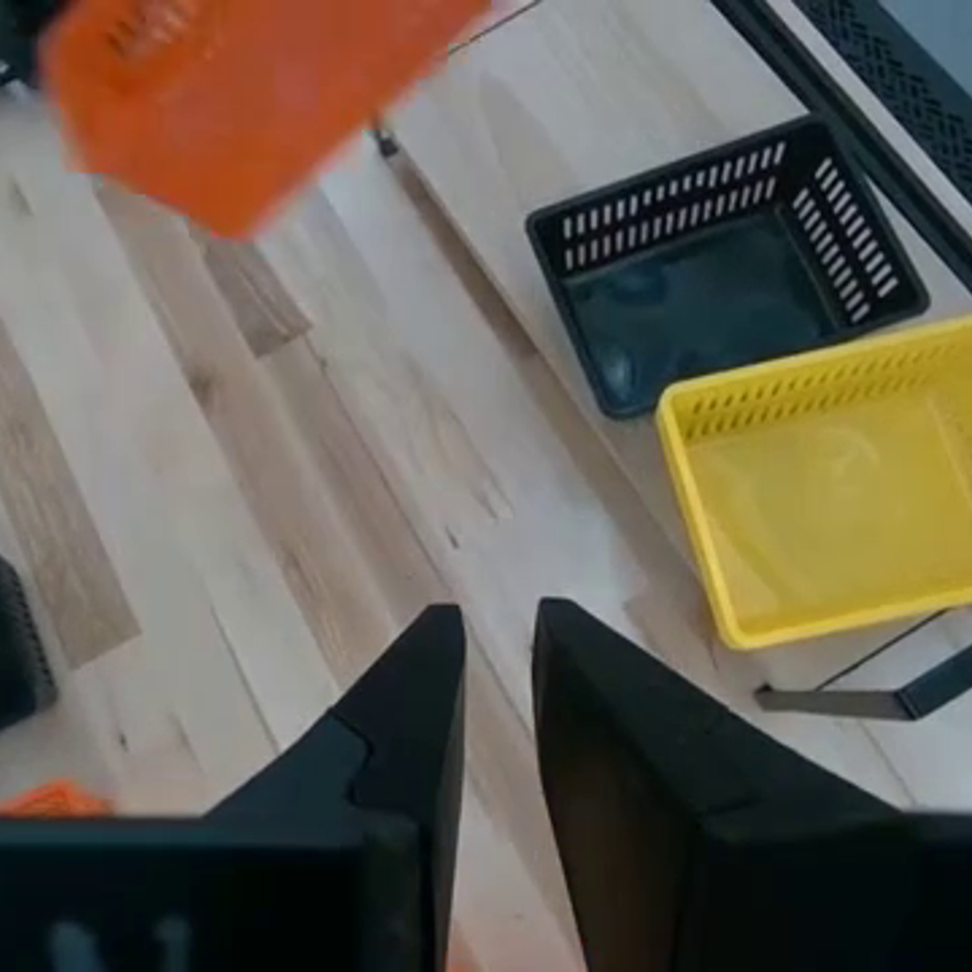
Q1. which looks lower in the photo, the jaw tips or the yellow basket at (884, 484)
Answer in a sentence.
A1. The jaw tips are lower in the photo.

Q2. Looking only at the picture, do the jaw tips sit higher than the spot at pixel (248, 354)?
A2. No.

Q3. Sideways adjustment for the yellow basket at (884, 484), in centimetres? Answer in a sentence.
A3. The lateral move that lines the hand up with the yellow basket at (884, 484) is 20.8 centimetres right.

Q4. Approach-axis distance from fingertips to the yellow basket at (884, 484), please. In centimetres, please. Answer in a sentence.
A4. The yellow basket at (884, 484) lies ahead of the gripper tips, along the gripper axis, by 28.6 centimetres.

